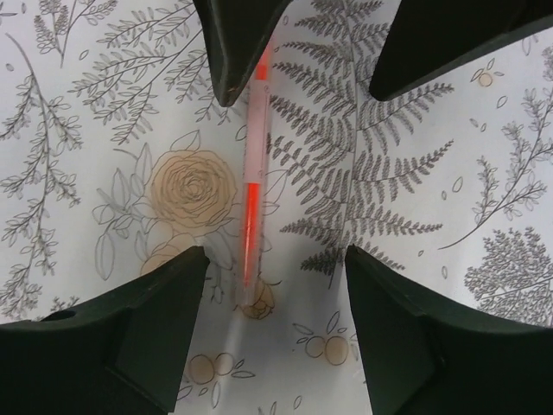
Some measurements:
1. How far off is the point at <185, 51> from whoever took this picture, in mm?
164 millimetres.
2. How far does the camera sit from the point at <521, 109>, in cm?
17.5 centimetres.
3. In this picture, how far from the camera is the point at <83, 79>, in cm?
15.9 centimetres.
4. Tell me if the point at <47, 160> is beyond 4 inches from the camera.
Yes.
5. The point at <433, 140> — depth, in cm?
16.9 centimetres.
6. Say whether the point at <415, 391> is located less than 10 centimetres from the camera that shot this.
Yes.
